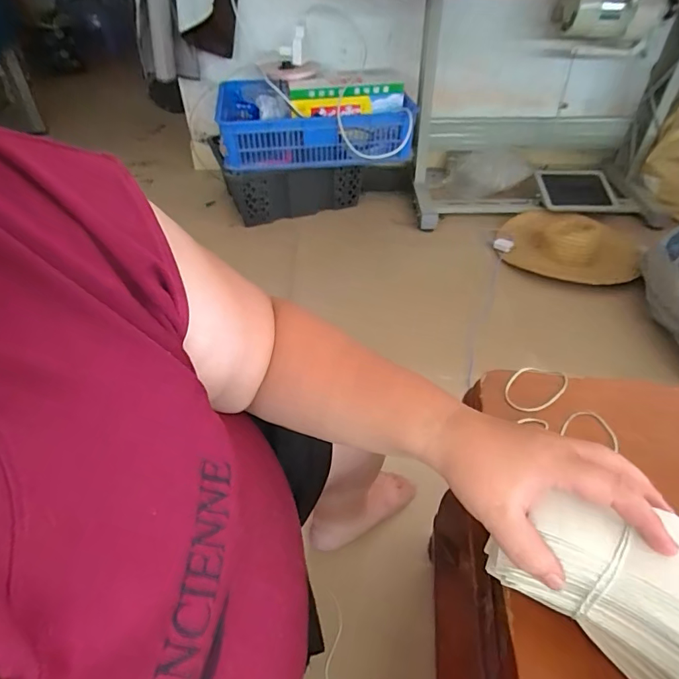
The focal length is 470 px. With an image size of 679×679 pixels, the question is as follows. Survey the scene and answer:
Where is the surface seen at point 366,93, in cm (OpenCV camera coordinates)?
(7.9, -72.4, 137.3)

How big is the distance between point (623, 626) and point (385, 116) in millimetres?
1326

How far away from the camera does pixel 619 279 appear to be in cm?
131.6

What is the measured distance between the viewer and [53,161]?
20.9 centimetres

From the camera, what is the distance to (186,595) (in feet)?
0.706

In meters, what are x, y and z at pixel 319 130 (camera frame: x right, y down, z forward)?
(-0.055, -0.595, 1.325)

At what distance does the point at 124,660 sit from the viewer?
19.2cm

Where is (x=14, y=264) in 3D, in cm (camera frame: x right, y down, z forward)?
(-12.8, -3.0, 18.4)

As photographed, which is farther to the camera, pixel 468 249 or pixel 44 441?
pixel 468 249

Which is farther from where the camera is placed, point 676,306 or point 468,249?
point 468,249

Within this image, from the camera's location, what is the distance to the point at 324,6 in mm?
1360

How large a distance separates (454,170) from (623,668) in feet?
5.526

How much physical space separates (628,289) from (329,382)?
1.217 metres

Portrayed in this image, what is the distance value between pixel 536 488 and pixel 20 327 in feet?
0.939

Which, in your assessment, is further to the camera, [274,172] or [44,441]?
[274,172]

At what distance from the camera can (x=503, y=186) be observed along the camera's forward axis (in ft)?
5.358

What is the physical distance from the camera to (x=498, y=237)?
144.7 cm

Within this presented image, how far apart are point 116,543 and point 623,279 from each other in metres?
1.455

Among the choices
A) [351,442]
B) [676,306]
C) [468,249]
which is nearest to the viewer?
[351,442]

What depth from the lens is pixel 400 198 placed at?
5.241 feet

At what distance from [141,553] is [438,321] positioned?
145.4cm

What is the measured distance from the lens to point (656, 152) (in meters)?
1.542

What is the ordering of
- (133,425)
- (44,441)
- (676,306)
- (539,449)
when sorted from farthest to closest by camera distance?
(676,306) → (539,449) → (133,425) → (44,441)
